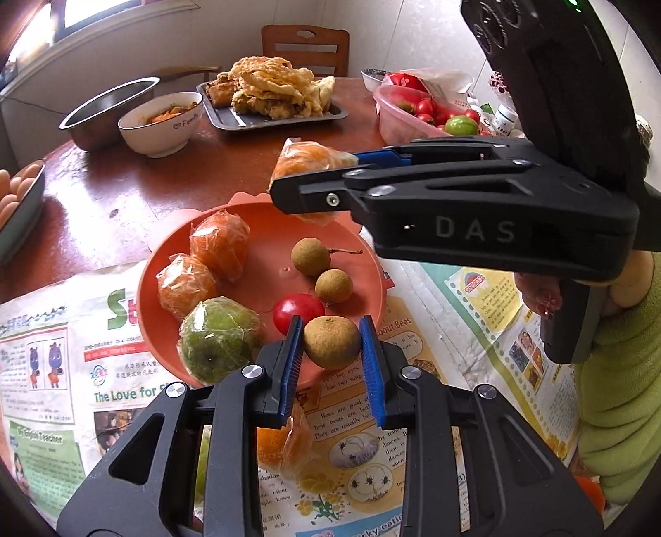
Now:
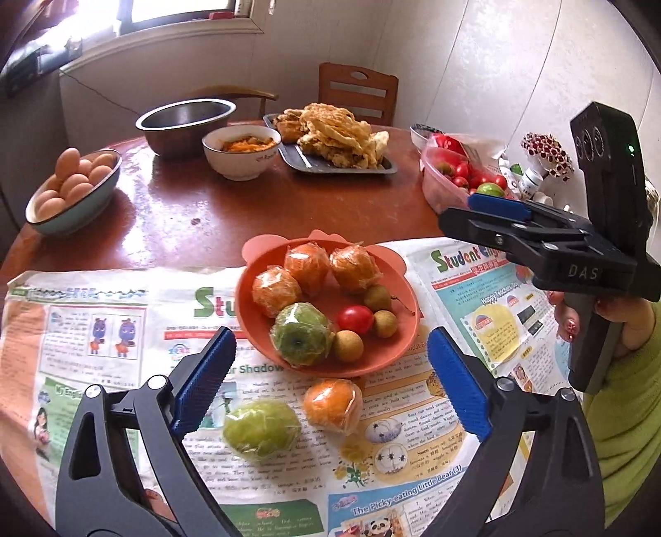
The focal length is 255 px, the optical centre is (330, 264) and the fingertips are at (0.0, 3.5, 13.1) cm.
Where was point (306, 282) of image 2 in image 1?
[218, 265]
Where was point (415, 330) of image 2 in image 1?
[382, 306]
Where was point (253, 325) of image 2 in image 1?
[162, 336]
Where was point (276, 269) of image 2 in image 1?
[178, 258]
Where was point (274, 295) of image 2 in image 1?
[178, 295]
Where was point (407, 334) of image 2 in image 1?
[373, 312]
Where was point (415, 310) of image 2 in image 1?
[379, 278]
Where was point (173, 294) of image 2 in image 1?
[88, 305]
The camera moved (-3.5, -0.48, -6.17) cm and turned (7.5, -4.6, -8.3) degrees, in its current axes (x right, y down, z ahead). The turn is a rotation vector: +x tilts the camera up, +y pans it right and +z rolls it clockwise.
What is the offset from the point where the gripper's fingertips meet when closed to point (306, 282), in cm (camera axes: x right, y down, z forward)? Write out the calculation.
Same point in image 1: (218, 265)
Lens distortion: small
With the camera's turn undone = (218, 265) rotated by (-7.5, 4.6, 8.3) degrees = (240, 284)
Parallax in x = 240 - 306 = -66 px
Pixels from centre = 240 - 330 = -90 px
Depth = (focal length * move right - pixels from centre * move ahead) / parallax = (255 * (-3.5) - (-90) * (-6.17)) / (-66) = (-892.5 - 555.3) / (-66) = -1447.8 / (-66) = 21.9 cm
Right of the camera = (x - centre x) * depth / focal length = (306 - 330) * 21.9 / 255 = -2.1 cm
Down from the camera = (y - centre y) * depth / focal length = (282 - 264) * 21.9 / 255 = 1.5 cm
From the fingertips = (right, down, depth) - fingertips = (-2.1, 1.5, 21.9) - (0.0, 3.5, 13.1) = (-2.1, -2.0, 8.8) cm
If I closed now, would that point be between the fingertips? no
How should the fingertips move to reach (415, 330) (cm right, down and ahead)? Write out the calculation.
Same point in image 1: (382, 306)
Lens distortion: too large to triangulate
Depth ≈ 20.2 cm
Right of the camera ≈ 7.2 cm
Down from the camera ≈ 5.6 cm
From the fingertips = (right, down, depth) - fingertips = (7.2, 5.6, 20.2) - (0.0, 3.5, 13.1) = (7.2, 2.1, 7.1) cm
If I closed now, would that point be between the fingertips? no
